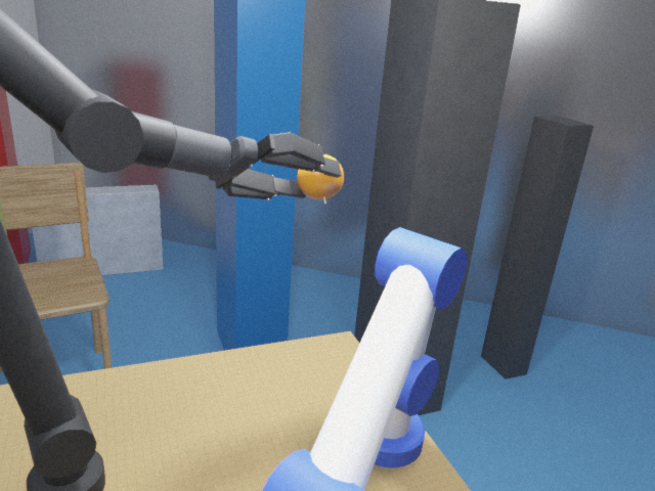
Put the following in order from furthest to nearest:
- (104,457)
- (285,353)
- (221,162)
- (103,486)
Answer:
(285,353)
(104,457)
(103,486)
(221,162)

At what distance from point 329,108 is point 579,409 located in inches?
73.98

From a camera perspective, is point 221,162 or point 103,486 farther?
point 103,486

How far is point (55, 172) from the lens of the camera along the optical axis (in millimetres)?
2018

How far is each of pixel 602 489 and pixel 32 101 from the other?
6.855 feet

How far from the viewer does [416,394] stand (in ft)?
2.342

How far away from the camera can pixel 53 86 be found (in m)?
0.472

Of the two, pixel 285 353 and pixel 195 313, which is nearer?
pixel 285 353

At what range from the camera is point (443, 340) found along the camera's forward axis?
2024 mm

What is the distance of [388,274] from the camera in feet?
2.287

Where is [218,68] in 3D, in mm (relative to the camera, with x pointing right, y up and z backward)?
(-412, 671, -2039)

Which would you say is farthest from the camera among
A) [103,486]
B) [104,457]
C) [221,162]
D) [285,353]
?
[285,353]

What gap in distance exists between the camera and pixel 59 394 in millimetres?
607

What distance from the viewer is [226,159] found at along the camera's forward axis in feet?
1.972

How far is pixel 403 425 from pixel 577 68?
2298 millimetres

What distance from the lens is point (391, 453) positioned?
74.1 cm

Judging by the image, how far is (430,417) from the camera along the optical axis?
2.142 metres

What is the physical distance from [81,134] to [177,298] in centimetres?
246.7

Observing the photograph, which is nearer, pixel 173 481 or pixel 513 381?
pixel 173 481

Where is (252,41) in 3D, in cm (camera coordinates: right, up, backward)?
(-24.3, 66.0, -174.4)

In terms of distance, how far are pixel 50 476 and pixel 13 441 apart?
17.7cm

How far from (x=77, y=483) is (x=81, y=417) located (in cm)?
8.3

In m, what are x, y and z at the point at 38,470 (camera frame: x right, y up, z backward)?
(-0.326, -0.253, -0.608)
